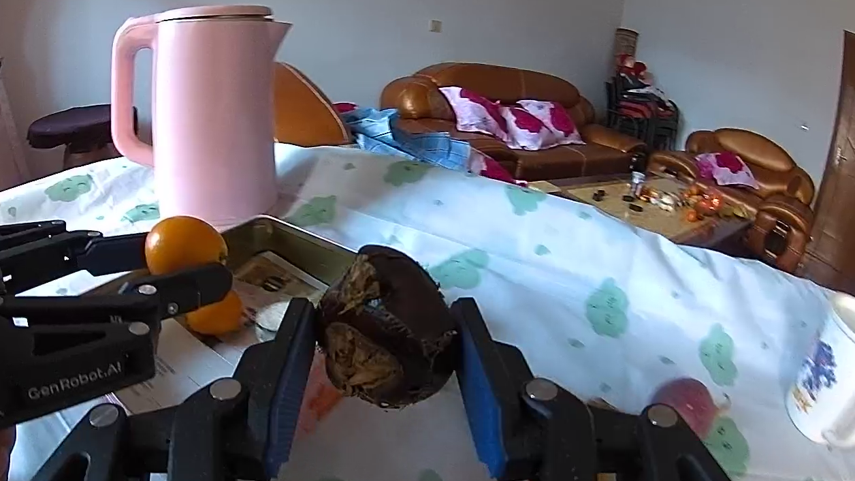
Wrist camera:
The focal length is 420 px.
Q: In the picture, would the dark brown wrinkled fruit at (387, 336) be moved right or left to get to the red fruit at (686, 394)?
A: right
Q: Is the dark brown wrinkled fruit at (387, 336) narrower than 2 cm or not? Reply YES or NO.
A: NO.
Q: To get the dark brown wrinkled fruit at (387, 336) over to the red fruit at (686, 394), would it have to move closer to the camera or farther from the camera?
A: farther
